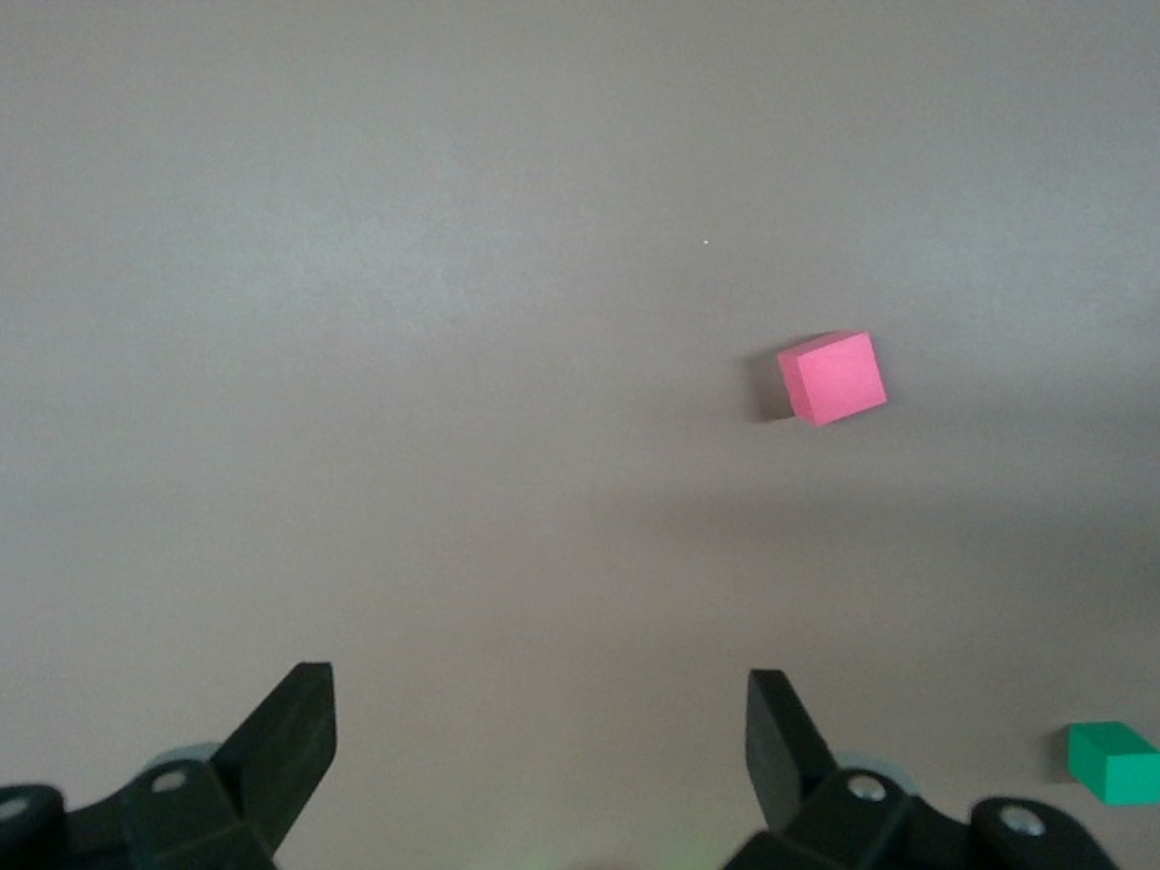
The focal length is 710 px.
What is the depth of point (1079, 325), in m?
0.606
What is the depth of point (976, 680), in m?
0.664
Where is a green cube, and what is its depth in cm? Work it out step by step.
Position in the image: (1115, 762)
Opposite edges: (1111, 722), (1111, 805)
Size in pixels = 805 - 722 = 83 px
True size ≈ 7.4 cm
Distance = focal length × true size / size in pixels = 710 × 7.4 / 83 = 63.3 cm
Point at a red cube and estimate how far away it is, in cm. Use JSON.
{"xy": [834, 379], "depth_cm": 55.7}
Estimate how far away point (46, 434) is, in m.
0.636
